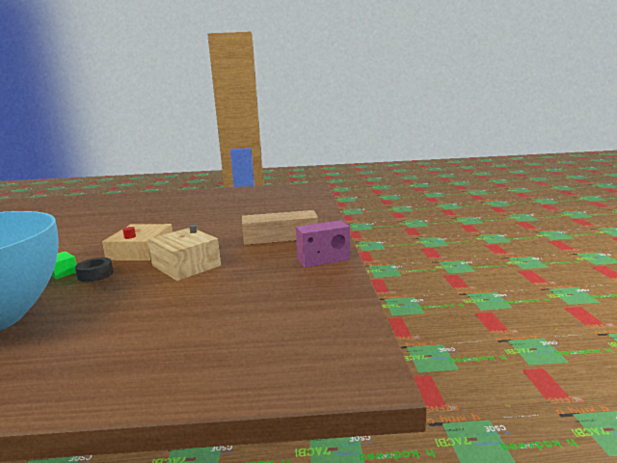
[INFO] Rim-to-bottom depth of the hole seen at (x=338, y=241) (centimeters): 1.4
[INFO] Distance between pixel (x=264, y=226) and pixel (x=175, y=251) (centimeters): 18.3
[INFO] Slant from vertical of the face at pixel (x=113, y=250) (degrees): 0
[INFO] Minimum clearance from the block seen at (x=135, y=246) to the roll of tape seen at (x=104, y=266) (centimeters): 3.4
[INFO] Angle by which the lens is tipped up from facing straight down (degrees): 71
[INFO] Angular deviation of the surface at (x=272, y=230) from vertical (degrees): 0
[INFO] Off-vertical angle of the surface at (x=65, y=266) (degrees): 0
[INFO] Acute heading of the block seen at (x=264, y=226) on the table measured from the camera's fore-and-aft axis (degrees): 83
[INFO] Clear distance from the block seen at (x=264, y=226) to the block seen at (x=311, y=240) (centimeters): 8.0
